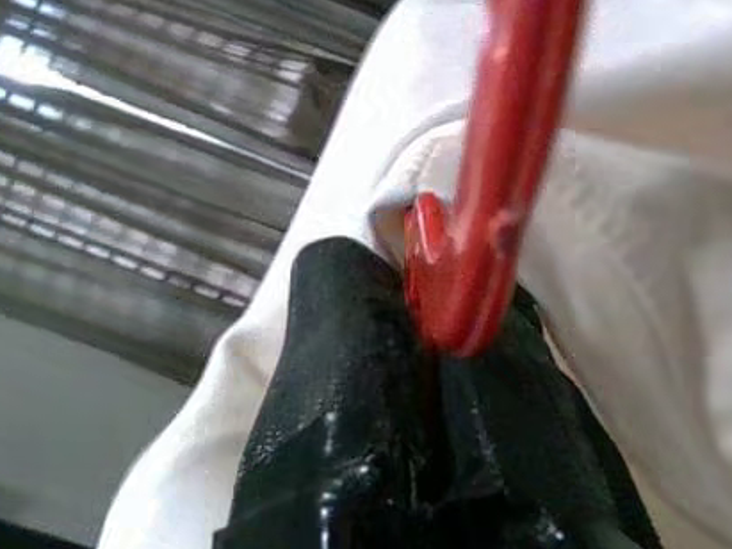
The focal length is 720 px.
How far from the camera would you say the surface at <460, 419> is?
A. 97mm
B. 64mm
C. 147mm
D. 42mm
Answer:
B
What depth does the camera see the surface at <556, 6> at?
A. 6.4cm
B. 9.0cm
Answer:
A
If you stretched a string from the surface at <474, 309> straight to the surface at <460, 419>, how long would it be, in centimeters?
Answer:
1.0cm
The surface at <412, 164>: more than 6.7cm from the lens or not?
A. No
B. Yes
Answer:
B
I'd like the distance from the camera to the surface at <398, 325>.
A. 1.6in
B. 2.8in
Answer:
B
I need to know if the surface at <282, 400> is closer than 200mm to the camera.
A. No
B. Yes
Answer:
B
